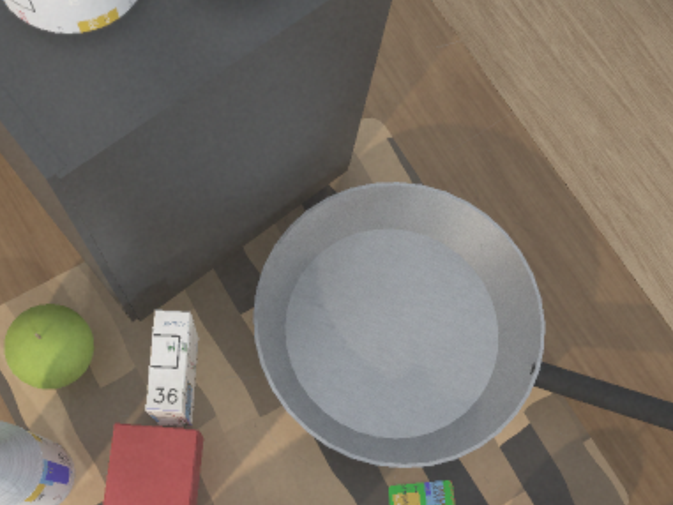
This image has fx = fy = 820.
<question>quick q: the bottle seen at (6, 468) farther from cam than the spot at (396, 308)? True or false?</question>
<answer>false</answer>
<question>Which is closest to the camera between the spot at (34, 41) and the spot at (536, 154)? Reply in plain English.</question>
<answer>Between the spot at (34, 41) and the spot at (536, 154), the one more in the foreground is the spot at (34, 41).</answer>
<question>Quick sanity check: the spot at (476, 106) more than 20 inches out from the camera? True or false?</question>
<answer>true</answer>
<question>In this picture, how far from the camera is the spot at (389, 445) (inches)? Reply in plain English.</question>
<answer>The range from the camera to the spot at (389, 445) is 26.1 inches.</answer>
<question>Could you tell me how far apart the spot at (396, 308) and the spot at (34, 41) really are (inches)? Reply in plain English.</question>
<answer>The vector from the spot at (396, 308) to the spot at (34, 41) has a length of 15.1 inches.</answer>
